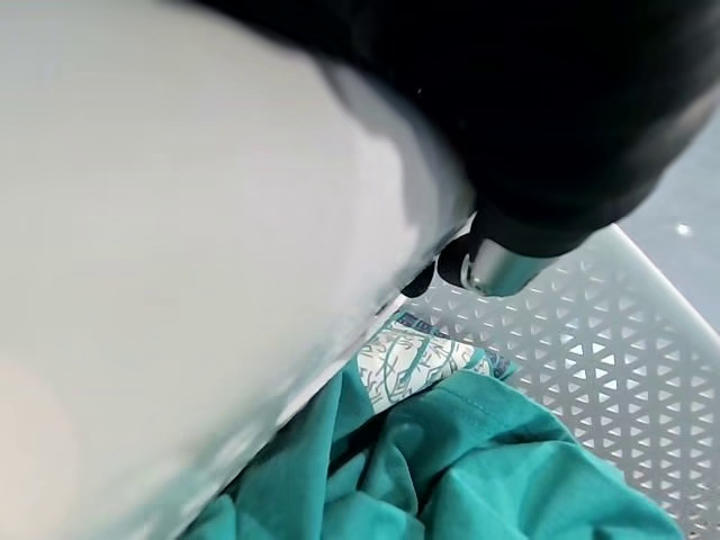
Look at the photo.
camera depth of pixel (x=504, y=473): 135 mm.
pixel (x=101, y=368) z distance from camera: 45 mm.
more remote of pixel (x=577, y=505) and pixel (x=578, y=294): Pixel (x=578, y=294).
distance camera to pixel (x=579, y=288): 193 mm.
3D distance between pixel (x=101, y=368) and pixel (x=579, y=288): 211 mm.
depth reading for pixel (x=329, y=146): 55 mm.
measured distance pixel (x=577, y=505) to pixel (x=578, y=294): 106 mm.
